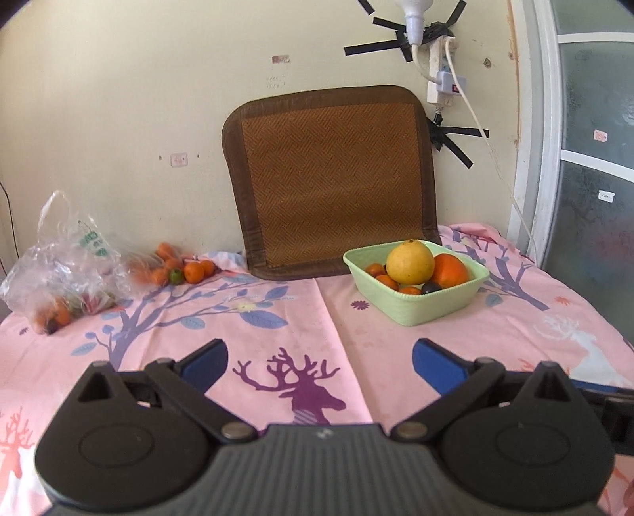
Q: At what distance from the camera does the pink cloth appear? Tell me briefly.
A: From the lens, the pink cloth is about 35.5cm away.
Q: How far does the camera sit from the plastic bag at column 73, row 274? Answer in a sentence.
A: Relative to the camera, the plastic bag at column 73, row 274 sits at a depth of 37.1cm.
Q: Determine whether the large yellow citrus fruit is narrower than 12cm.
A: yes
Q: Estimate the camera's range to the light green basket. Answer in a sentence.
A: The distance from the camera to the light green basket comes out to 33.7cm.
